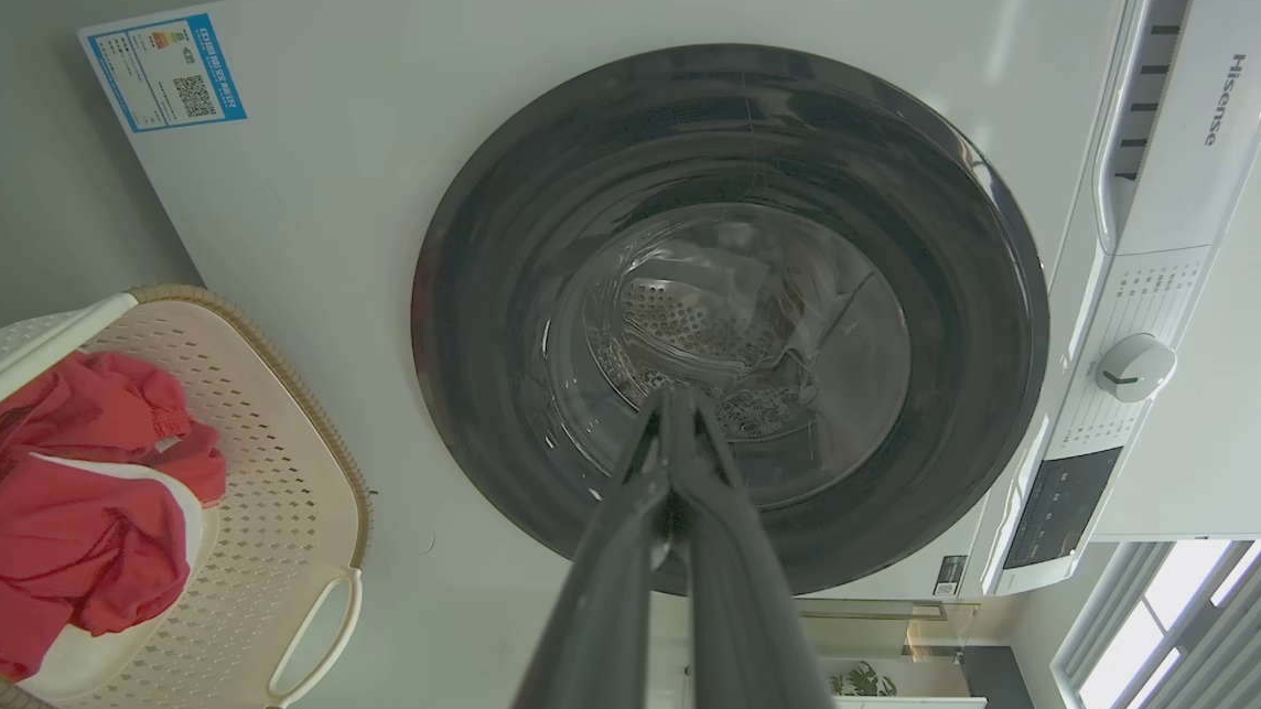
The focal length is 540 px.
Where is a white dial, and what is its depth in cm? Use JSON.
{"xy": [1138, 364], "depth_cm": 41.5}
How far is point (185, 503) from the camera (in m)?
0.37
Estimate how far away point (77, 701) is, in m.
0.36
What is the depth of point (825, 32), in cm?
32.8
